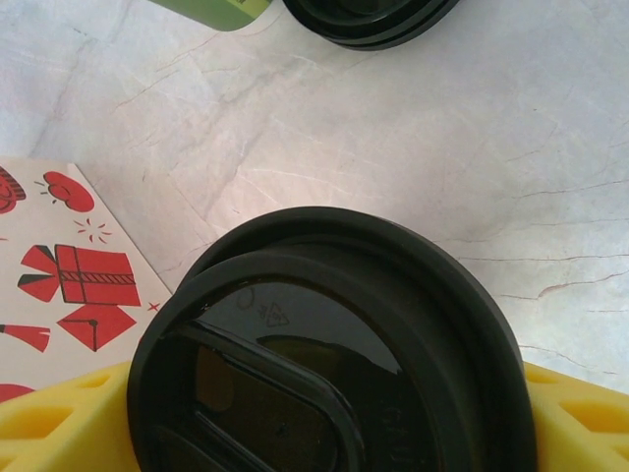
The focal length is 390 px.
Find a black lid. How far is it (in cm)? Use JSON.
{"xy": [324, 343], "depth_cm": 6.9}
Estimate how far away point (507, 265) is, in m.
0.162
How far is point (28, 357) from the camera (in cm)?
17.4
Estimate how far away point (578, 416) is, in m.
0.069
